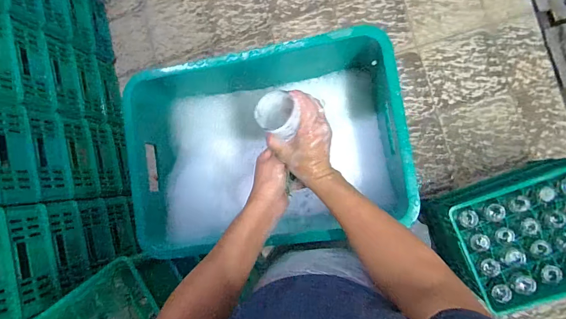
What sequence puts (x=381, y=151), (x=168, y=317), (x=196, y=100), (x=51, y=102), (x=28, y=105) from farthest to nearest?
1. (x=51, y=102)
2. (x=28, y=105)
3. (x=196, y=100)
4. (x=381, y=151)
5. (x=168, y=317)

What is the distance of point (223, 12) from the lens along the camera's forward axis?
160.8cm

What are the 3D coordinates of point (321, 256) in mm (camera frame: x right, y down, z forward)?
(61, 152, 519)

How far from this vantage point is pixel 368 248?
44.8 cm

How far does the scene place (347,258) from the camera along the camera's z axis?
50.3 centimetres

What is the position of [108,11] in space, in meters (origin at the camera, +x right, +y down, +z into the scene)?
(-0.897, -0.763, 1.705)

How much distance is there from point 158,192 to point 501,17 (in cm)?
152.4

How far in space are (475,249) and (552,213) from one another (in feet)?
0.81

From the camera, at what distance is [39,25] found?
127.5cm

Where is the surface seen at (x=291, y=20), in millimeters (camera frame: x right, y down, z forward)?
(42, -646, 1544)

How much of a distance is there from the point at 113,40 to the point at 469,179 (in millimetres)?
1791

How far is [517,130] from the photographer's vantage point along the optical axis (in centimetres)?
137.3

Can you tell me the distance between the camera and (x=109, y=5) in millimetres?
1702

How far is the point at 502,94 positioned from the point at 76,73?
5.947ft

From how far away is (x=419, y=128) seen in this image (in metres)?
1.44

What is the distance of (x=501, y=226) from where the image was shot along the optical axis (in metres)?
1.02

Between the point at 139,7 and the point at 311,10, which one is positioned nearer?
the point at 311,10

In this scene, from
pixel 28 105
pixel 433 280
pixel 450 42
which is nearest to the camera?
pixel 433 280

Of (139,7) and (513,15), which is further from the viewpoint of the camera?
(139,7)

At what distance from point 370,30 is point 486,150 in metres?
1.09

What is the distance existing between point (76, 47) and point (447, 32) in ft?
5.27

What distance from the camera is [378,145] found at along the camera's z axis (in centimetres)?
71.4
